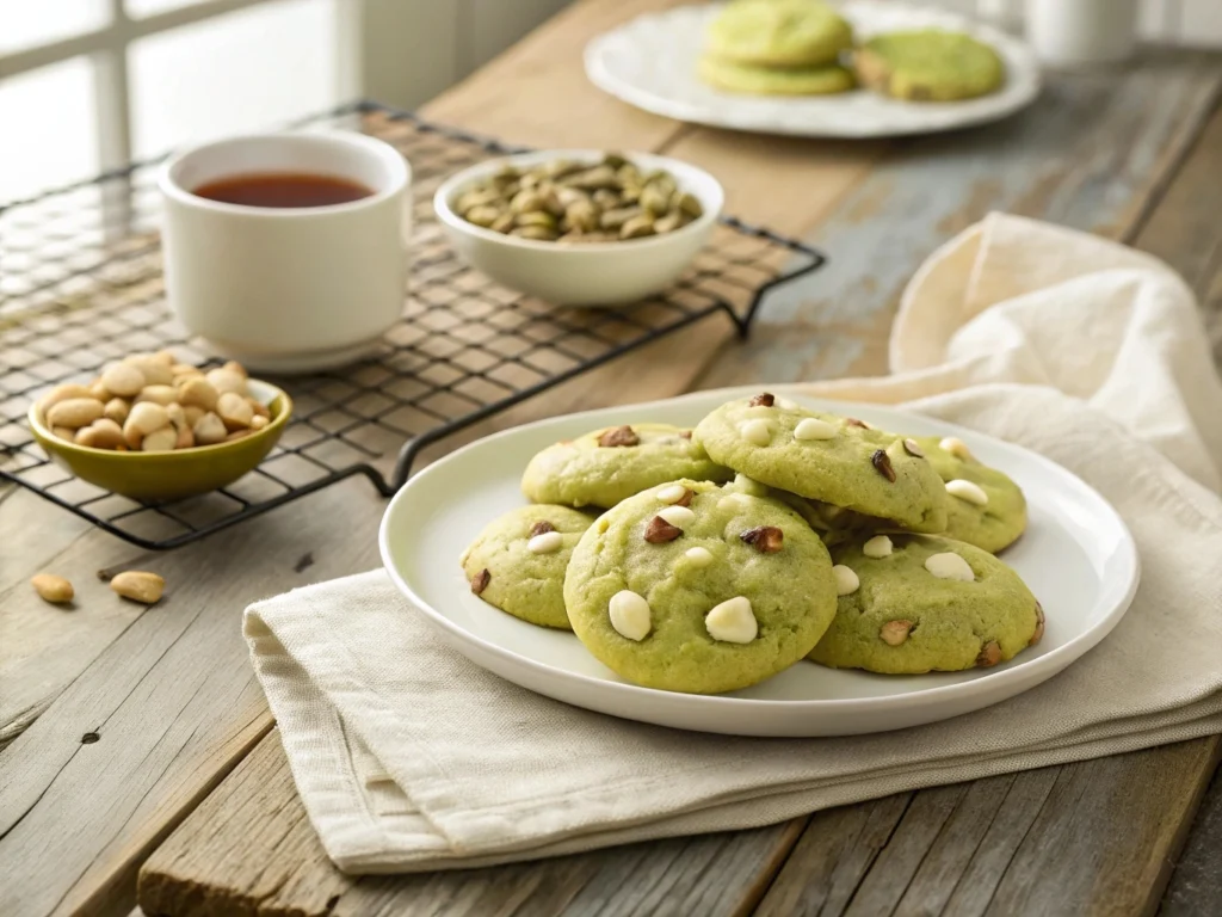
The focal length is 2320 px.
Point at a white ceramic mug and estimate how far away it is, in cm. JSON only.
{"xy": [289, 252], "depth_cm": 82.4}
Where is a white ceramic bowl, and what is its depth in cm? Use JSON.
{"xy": [581, 259], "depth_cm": 89.4}
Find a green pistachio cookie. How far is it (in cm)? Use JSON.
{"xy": [699, 589], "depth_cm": 65.0}
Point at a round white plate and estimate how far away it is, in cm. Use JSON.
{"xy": [801, 693], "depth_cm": 65.6}
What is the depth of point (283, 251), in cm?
82.3
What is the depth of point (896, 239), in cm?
105.4
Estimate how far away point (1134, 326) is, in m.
0.882
